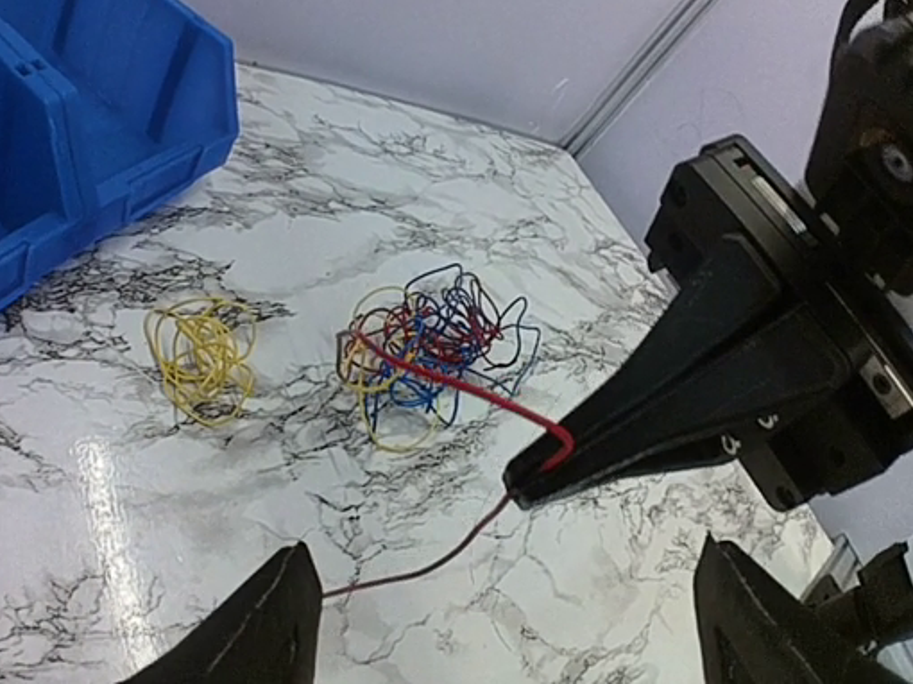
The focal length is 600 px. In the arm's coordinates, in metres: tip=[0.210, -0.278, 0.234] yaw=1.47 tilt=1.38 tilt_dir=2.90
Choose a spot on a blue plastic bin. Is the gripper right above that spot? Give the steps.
Blue plastic bin: at (70, 163)
Where the gripper would land: below the picture
Error right in the picture ≈ -0.176 m
Error up in the picture ≈ 0.196 m
Picture right, in the arm's axes = (cos(yaw), sin(yaw)) = (cos(1.47), sin(1.47)) = (0.101, 0.995)
Picture up, in the arm's axes = (-sin(yaw), cos(yaw)) = (-0.995, 0.101)
Move = error right × picture right + error up × picture up = -0.176 × (0.101, 0.995) + 0.196 × (-0.995, 0.101) = (-0.213, -0.155) m
New position = tip + move = (0.210, -0.278) + (-0.213, -0.155) = (-0.003, -0.433) m
Length of the move = √((-0.213)² + (-0.155)²) = 0.263 m
Lined up (within 0.02 m)? 0.263 ≥ 0.02, so no
